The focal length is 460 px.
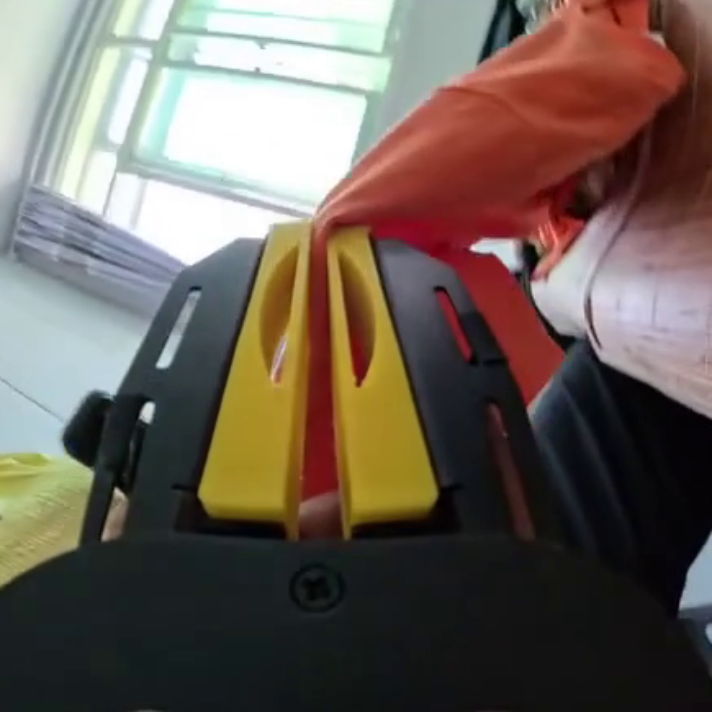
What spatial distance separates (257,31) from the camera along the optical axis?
8.012ft

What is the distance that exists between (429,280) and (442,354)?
20mm

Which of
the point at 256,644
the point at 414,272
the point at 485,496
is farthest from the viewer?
the point at 414,272

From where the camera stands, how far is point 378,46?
2.321 metres

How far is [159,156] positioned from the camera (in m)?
2.691

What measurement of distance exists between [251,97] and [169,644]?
304.5 centimetres

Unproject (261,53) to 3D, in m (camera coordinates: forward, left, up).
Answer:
(2.462, 0.611, 1.920)

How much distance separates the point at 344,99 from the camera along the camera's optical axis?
2419 mm

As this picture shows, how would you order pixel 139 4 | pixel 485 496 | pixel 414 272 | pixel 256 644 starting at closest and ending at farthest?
pixel 256 644
pixel 485 496
pixel 414 272
pixel 139 4

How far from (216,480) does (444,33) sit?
2.811m

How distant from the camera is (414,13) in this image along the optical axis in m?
2.159

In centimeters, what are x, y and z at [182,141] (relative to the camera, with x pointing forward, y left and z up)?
(264.7, 115.6, 137.7)

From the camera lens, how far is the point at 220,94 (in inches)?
100.45

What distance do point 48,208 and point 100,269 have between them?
612 mm

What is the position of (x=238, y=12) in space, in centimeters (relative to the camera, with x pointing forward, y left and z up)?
(243.2, 79.8, 228.0)

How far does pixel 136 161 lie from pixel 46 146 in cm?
66.0

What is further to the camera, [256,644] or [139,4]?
[139,4]

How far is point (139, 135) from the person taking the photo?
266.8cm

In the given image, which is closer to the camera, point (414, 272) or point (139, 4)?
point (414, 272)

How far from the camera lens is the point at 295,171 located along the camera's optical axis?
8.366ft

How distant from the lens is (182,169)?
2.671m

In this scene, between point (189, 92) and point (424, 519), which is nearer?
point (424, 519)
